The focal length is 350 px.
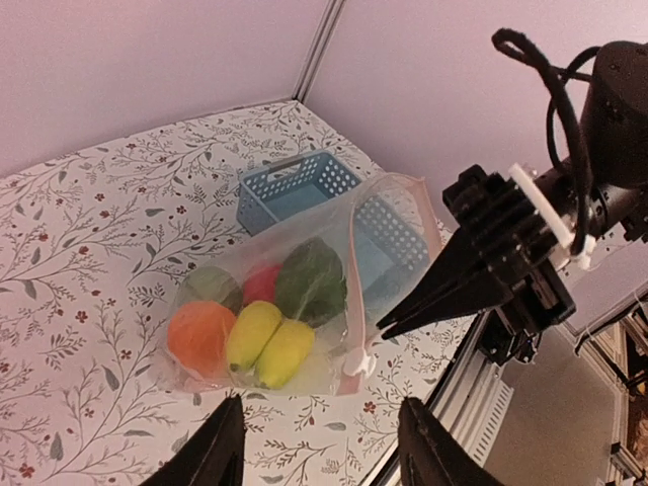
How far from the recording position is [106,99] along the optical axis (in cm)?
51.0

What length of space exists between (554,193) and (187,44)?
2.148ft

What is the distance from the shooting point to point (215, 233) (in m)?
0.522

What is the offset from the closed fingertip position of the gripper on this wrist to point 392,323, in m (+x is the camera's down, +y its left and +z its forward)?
(-0.002, -0.042, 0.104)

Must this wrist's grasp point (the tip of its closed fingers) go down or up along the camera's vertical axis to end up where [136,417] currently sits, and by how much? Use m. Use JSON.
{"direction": "down", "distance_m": 0.149}

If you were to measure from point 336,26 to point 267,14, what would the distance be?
23.1cm

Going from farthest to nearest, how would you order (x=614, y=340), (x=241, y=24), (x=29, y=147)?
(x=614, y=340), (x=241, y=24), (x=29, y=147)

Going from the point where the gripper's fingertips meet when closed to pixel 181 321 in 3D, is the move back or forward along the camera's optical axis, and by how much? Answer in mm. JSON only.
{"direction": "forward", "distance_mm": 219}

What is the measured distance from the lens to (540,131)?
59.8 cm

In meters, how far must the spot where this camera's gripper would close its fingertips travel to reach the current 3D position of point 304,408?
0.344

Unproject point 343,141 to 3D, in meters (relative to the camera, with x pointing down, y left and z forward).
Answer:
(-0.248, -0.059, 0.856)

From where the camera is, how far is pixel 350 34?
0.786 m

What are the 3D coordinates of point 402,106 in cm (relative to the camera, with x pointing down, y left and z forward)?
(-32.1, -19.9, 78.6)

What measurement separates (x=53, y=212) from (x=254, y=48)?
0.548 metres

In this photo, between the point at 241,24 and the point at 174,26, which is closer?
the point at 174,26

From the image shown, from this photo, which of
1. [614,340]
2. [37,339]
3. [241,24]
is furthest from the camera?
[614,340]

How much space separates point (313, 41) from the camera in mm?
822

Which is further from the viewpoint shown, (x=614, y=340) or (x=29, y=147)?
(x=614, y=340)

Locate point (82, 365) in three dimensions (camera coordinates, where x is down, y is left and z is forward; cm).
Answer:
(15.0, 28.2, 32.3)

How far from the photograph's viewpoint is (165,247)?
0.472m

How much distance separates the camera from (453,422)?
44.7 centimetres

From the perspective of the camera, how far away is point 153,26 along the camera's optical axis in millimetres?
476

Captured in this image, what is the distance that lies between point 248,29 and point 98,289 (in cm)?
59.2

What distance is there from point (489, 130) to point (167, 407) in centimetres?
77.3

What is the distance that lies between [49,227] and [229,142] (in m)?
0.395

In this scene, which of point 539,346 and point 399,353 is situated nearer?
point 399,353

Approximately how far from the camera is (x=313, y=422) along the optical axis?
15.27 inches
